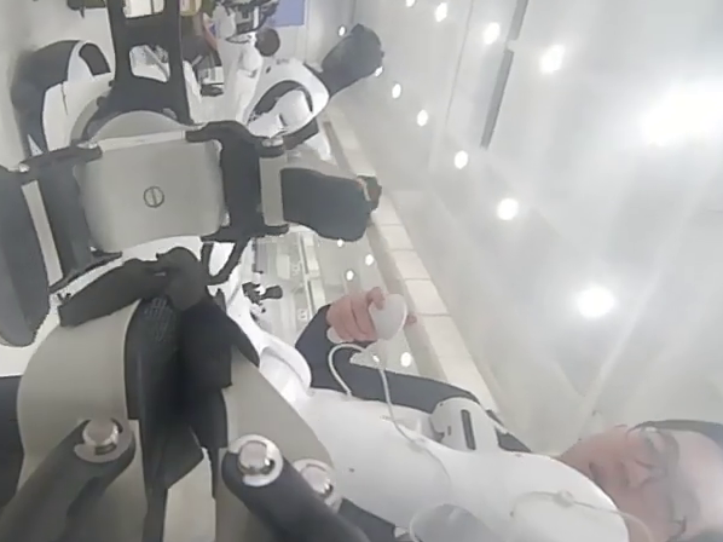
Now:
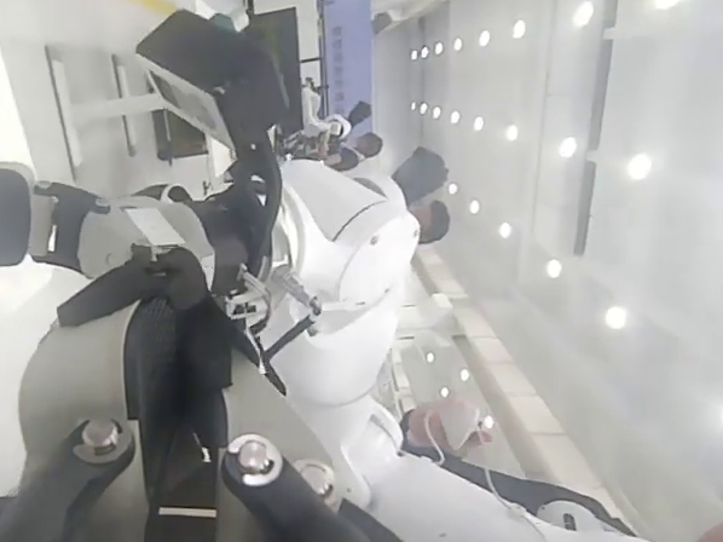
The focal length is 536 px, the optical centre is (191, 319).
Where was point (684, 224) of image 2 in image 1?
[581, 122]
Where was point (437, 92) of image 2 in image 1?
out of view
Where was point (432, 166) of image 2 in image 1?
[368, 48]
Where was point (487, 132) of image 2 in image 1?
[418, 9]
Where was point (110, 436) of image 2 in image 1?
moved
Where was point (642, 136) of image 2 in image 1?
[561, 26]
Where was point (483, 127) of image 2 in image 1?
[414, 3]
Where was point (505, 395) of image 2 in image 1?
[403, 279]
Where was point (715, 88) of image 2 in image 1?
out of view
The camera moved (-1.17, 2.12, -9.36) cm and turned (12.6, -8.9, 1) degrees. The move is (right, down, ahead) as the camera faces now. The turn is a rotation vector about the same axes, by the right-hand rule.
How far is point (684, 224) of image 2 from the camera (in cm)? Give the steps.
In image 1: (581, 122)
Lens distortion: small
Without the rotation = (581, 122) rotated by (-12.6, 8.9, -1) degrees = (693, 223)
Parallax in x = 693 - 684 = 9 px, too small to triangulate
Estimated depth ~ 438.9 cm
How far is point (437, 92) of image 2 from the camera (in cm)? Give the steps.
In image 1: out of view, so can't triangulate
Estimated depth ~ 658.8 cm
